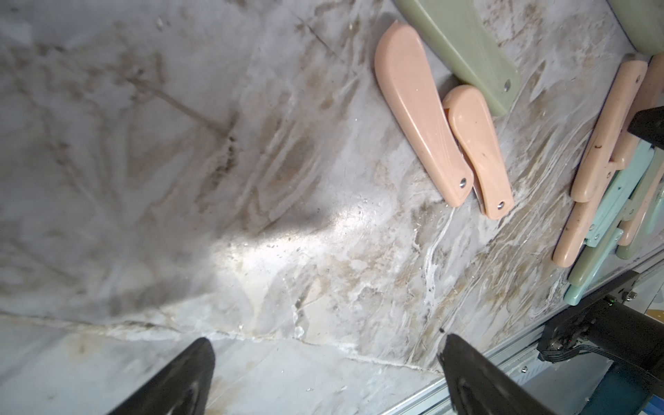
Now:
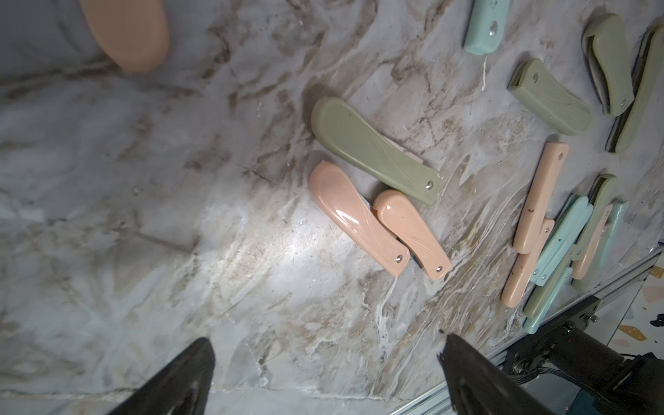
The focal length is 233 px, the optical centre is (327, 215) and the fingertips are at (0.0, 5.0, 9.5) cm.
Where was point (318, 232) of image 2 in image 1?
[376, 135]
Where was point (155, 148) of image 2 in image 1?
out of view
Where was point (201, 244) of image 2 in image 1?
[239, 126]
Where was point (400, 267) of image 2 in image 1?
[462, 196]
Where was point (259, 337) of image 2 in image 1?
[299, 270]
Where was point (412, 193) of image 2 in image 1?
[487, 93]
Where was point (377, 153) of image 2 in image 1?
[461, 21]
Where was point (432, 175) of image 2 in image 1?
[511, 72]
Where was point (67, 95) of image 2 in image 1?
out of view
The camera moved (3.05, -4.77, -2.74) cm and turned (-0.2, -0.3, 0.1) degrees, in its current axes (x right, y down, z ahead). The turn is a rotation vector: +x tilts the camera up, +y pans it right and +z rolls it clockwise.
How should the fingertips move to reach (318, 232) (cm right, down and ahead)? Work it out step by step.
Same point in image 1: (376, 135)
Lens distortion: small
With the camera's turn undone = (376, 135) rotated by (0.2, 0.3, -0.1) degrees = (377, 134)
Disparity in y = 134 − 232 = -98 px
Pixels from centre = 134 − 215 = -81 px
Depth = (focal length × move down − pixels from centre × move ahead) ÷ disparity = (233 × (-4.77) − (-81) × (-2.74)) ÷ (-98) = (-1111.41 − 221.94) ÷ (-98) = -1333.35 ÷ (-98) = 13.6 cm
Right of the camera = (x − centre x) × depth ÷ focal length = (318 − 327) × 13.6 ÷ 233 = -0.5 cm
Down from the camera = (y − centre y) × depth ÷ focal length = (232 − 215) × 13.6 ÷ 233 = 1.0 cm
From the fingertips = (right, down, depth) − fingertips = (-0.5, 1.0, 13.6) − (0.0, 5.0, 9.5) = (-0.5, -4.0, 4.1) cm
If I closed now, would that point be between the fingertips? no
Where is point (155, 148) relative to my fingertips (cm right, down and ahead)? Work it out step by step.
Same point in image 1: out of view, so can't triangulate
Depth by eye ≈ 9.9 cm
Right of the camera ≈ -7.3 cm
Down from the camera ≈ -2.7 cm
From the fingertips = (right, down, depth) − fingertips = (-7.3, -2.7, 9.9) − (0.0, 5.0, 9.5) = (-7.3, -7.7, 0.4) cm
If I closed now, would that point be between the fingertips? no
